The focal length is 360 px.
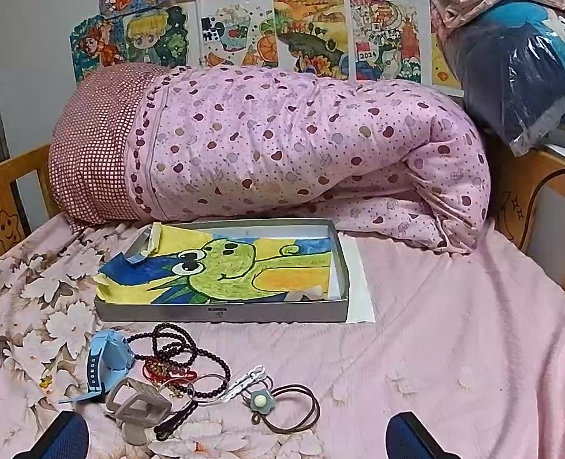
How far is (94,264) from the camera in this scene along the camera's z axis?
1.988 feet

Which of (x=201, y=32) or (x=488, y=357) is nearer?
(x=488, y=357)

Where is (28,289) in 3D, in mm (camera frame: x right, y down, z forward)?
(-451, 85, 512)

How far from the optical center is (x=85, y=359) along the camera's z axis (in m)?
0.369

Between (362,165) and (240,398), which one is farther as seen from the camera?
(362,165)

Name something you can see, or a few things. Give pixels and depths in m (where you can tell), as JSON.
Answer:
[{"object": "grey tray", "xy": [220, 313], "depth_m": 0.432}, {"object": "grey watch", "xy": [137, 408], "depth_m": 0.271}, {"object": "white hair clip", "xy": [246, 380], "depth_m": 0.346}, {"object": "red bracelet", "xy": [167, 370]}, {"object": "flower", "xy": [284, 406], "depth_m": 0.315}, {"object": "blue watch", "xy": [105, 359], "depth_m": 0.352}]

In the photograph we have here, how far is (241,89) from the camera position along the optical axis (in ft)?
2.318

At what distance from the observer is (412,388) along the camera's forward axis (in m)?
0.319

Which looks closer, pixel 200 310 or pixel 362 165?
pixel 200 310

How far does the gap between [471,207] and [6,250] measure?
37.58 inches

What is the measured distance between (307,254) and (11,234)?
67.1cm

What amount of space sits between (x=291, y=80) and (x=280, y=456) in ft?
2.326

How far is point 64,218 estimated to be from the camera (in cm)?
77.7

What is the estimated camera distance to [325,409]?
0.301 metres

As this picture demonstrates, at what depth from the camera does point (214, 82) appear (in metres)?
0.735

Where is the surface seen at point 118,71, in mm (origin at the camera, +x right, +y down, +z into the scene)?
(-411, -450, 818)

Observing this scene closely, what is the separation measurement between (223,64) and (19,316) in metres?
1.114

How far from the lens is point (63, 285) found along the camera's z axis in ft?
1.652
